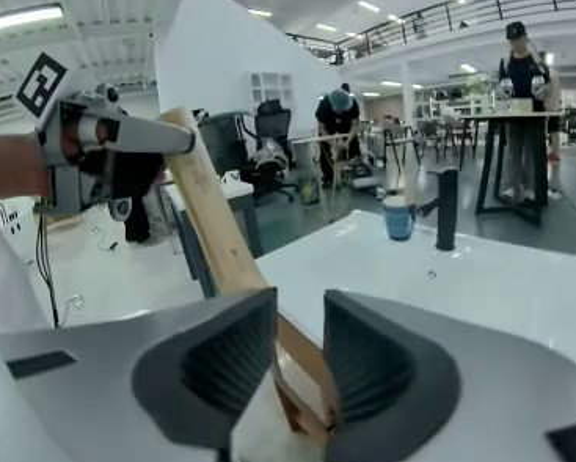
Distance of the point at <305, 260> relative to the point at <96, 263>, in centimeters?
Best guess: 279.1cm.
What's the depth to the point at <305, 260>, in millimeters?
It's 545mm away.
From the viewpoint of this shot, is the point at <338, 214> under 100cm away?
no
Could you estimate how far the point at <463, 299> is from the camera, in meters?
0.345m.
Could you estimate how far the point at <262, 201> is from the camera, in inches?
The camera is 106.4in from the point at <262, 201>.
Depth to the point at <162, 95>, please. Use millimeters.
It's about 2476mm away.
